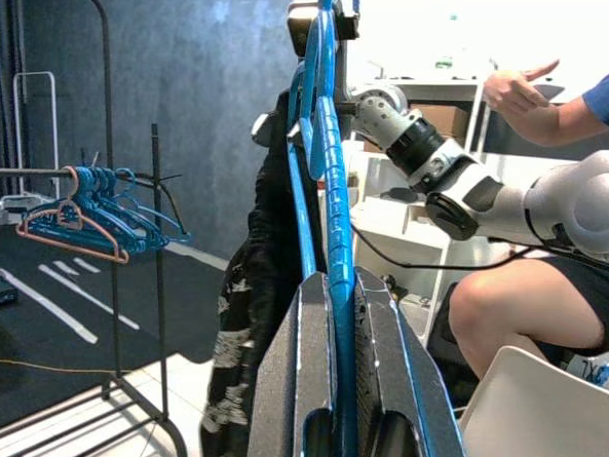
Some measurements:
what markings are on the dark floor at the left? There are white painted stripes on it.
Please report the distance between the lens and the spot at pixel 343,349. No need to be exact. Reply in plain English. Roughly 8 cm.
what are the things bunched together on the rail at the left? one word Hangers
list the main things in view Clothes hangers on a rack, a dark garment, a gripper, a white robot arm, white shelving and part of a person.
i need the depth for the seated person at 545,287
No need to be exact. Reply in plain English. About 74 cm from the camera.
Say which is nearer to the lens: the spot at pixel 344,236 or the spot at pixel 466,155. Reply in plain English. The spot at pixel 344,236 is closest.
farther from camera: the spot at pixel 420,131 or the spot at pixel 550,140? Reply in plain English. The spot at pixel 550,140 is deeper.
